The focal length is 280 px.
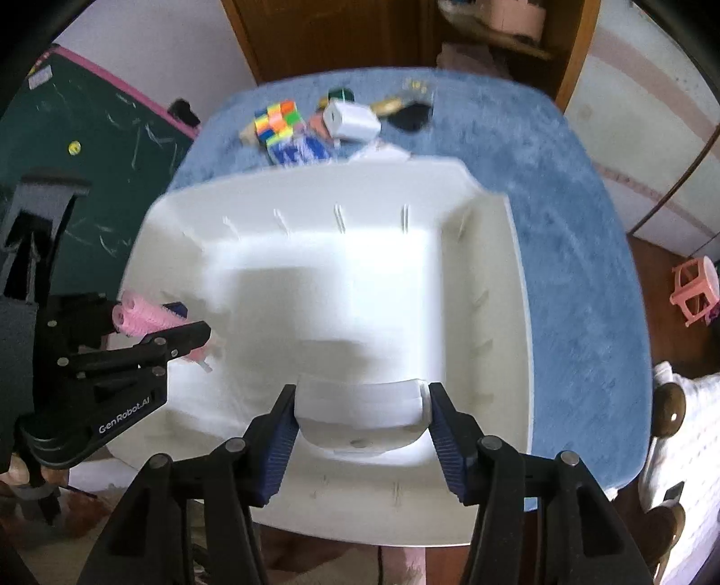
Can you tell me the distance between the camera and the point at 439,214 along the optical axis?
22.6 centimetres

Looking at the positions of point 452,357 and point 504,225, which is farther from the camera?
point 452,357

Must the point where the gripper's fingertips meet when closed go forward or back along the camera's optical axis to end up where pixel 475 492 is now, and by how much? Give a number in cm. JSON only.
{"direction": "back", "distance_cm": 6.6}

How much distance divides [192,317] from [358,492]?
0.764 ft

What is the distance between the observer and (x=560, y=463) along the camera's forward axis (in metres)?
0.061

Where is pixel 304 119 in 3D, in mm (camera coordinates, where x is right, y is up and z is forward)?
(-88, 295, 329)

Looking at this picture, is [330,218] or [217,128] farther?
[217,128]

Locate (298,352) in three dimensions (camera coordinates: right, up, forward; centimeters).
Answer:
(-5.6, -2.9, 23.2)

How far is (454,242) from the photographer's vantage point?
24.3cm

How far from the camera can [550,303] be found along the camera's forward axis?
218mm

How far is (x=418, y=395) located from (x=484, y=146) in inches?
13.03

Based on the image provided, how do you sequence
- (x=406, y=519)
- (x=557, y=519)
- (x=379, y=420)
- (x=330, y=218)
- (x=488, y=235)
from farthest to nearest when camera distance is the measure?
(x=330, y=218) > (x=488, y=235) > (x=406, y=519) > (x=379, y=420) > (x=557, y=519)

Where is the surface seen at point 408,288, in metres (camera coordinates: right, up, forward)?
(0.038, 0.025, 0.237)

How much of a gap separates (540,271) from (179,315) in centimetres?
31.5

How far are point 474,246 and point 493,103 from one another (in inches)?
12.54

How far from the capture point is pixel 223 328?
0.246 metres

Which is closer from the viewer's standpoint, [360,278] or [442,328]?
[442,328]

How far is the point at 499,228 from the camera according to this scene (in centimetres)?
16.7

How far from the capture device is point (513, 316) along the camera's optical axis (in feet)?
0.486

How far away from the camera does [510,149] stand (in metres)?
0.276

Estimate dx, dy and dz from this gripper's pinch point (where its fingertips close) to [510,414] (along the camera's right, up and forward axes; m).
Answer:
(0.086, -0.021, 0.013)

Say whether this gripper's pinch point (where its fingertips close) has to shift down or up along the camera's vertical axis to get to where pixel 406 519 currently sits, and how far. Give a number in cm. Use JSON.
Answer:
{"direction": "down", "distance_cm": 9.1}

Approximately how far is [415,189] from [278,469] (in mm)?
205

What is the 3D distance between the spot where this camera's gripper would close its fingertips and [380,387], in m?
0.026

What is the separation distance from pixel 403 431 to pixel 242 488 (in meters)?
0.064

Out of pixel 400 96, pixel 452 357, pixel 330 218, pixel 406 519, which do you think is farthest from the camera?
pixel 400 96

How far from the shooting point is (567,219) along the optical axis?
24.0 centimetres
